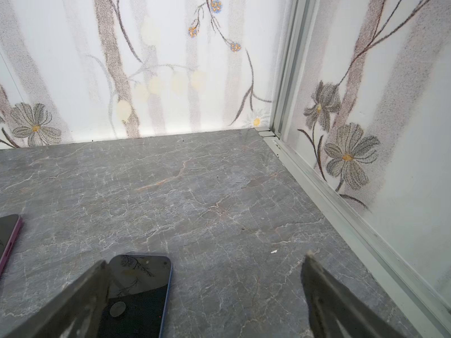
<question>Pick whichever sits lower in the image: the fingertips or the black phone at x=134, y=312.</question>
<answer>the black phone at x=134, y=312</answer>
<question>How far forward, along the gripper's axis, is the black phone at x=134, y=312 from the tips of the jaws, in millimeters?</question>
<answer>35</answer>
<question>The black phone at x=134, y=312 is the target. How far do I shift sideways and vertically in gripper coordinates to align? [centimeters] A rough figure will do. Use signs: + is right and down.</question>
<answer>-6, 10</answer>
